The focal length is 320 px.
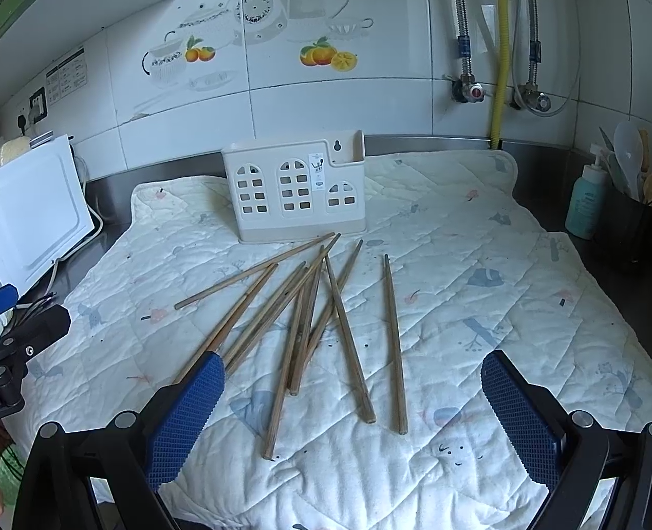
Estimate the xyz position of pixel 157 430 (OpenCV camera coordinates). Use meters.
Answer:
(-0.044, 0.041, 0.064)

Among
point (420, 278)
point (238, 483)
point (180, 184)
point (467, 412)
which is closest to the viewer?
point (238, 483)

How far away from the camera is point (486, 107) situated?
48.0 centimetres

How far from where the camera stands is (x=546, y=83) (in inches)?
16.63

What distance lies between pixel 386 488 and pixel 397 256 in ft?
0.931

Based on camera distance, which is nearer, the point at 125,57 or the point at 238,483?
the point at 238,483

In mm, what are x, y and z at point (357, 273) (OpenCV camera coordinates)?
(37, 10, 370)

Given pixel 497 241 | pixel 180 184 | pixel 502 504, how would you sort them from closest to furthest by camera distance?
pixel 502 504
pixel 497 241
pixel 180 184

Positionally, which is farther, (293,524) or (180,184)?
(180,184)

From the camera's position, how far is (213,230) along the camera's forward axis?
0.519m

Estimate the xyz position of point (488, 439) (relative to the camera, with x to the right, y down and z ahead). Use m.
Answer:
(0.112, 0.124, 0.176)

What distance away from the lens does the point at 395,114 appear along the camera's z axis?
0.514 m

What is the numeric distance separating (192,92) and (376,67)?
35.0 cm

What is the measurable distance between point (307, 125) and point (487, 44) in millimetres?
372

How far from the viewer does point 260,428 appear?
0.213 meters

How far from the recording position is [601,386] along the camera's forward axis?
7.13 inches

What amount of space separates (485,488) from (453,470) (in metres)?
0.027

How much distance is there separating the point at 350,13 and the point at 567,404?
0.615 metres

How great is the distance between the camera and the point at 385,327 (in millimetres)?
292

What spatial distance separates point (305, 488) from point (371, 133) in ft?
1.778

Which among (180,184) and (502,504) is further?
(180,184)

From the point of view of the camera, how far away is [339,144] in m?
0.439

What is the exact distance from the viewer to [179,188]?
58.2cm
